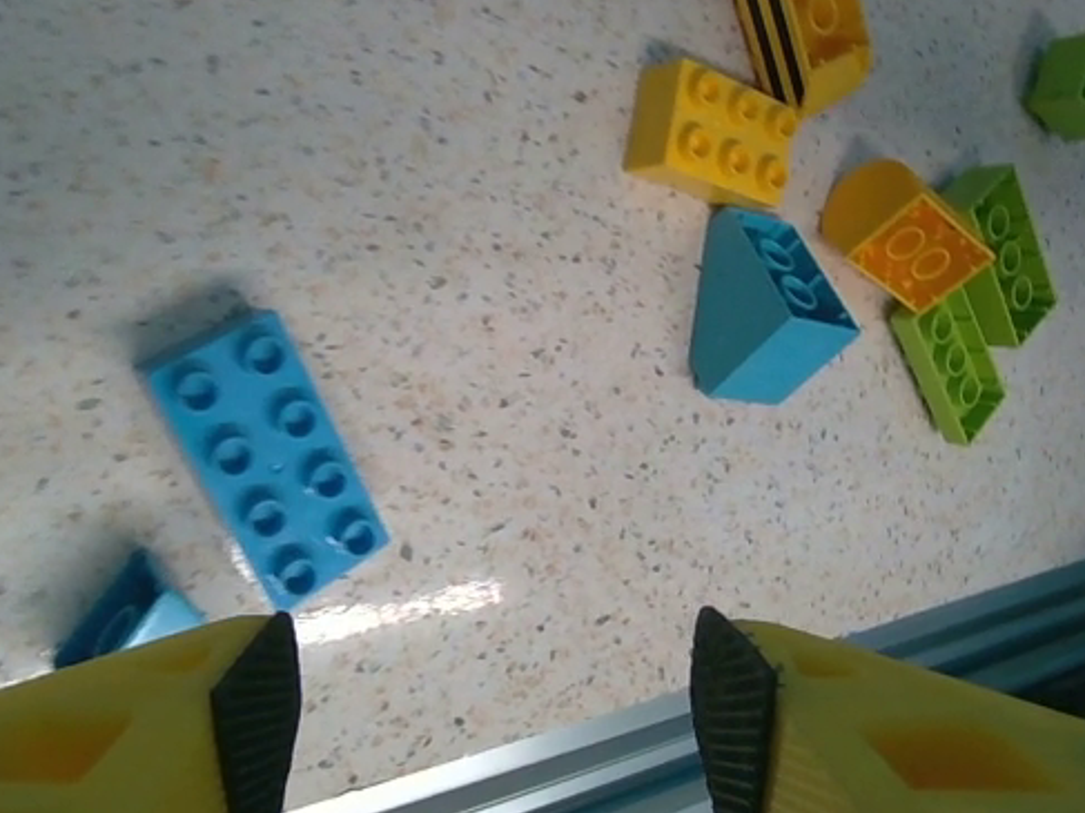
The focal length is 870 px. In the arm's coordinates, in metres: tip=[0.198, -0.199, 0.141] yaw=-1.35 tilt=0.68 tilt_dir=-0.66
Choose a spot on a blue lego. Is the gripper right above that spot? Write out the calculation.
Blue lego: pixel (769, 317)
Going straight down, the gripper lands at: (232, 475)
Offset right in the picture ≈ 0.152 m
Offset up in the picture ≈ 0.032 m
Picture right, in the arm's axes = (cos(yaw), sin(yaw)) = (cos(-1.35), sin(-1.35)) = (0.219, -0.976)
Picture up, in the arm's axes = (-sin(yaw), cos(yaw)) = (0.976, 0.219)
Move = offset right × picture right + offset up × picture up = 0.152 × (0.219, -0.976) + 0.032 × (0.976, 0.219) = (0.065, -0.141) m
Target = tip + move = (0.198, -0.199) + (0.065, -0.141) = (0.263, -0.340) m
Distance to move = √(0.065² + (-0.141)²) = 0.155 m
Lined up (within 0.02 m)? 0.155 ≥ 0.02, so no
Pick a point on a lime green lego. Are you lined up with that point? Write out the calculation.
Lime green lego: pixel (1012, 295)
Going straight down, the gripper lands at: (232, 475)
Offset right in the picture ≈ 0.293 m
Offset up in the picture ≈ 0.038 m
Picture right, in the arm's axes = (cos(yaw), sin(yaw)) = (cos(-1.35), sin(-1.35)) = (0.219, -0.976)
Picture up, in the arm's axes = (-sin(yaw), cos(yaw)) = (0.976, 0.219)
Move = offset right × picture right + offset up × picture up = 0.293 × (0.219, -0.976) + 0.038 × (0.976, 0.219) = (0.101, -0.278) m
Target = tip + move = (0.198, -0.199) + (0.101, -0.278) = (0.299, -0.477) m
Distance to move = √(0.101² + (-0.278)²) = 0.296 m
Lined up (within 0.02 m)? 0.296 ≥ 0.02, so no
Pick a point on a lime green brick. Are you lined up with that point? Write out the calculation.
Lime green brick: pixel (943, 346)
Going straight down, the gripper lands at: (232, 475)
Offset right in the picture ≈ 0.271 m
Offset up in the picture ≈ 0.018 m
Picture right, in the arm's axes = (cos(yaw), sin(yaw)) = (cos(-1.35), sin(-1.35)) = (0.219, -0.976)
Picture up, in the arm's axes = (-sin(yaw), cos(yaw)) = (0.976, 0.219)
Move = offset right × picture right + offset up × picture up = 0.271 × (0.219, -0.976) + 0.018 × (0.976, 0.219) = (0.077, -0.261) m
Target = tip + move = (0.198, -0.199) + (0.077, -0.261) = (0.275, -0.460) m
Distance to move = √(0.077² + (-0.261)²) = 0.272 m
Lined up (within 0.02 m)? 0.272 ≥ 0.02, so no
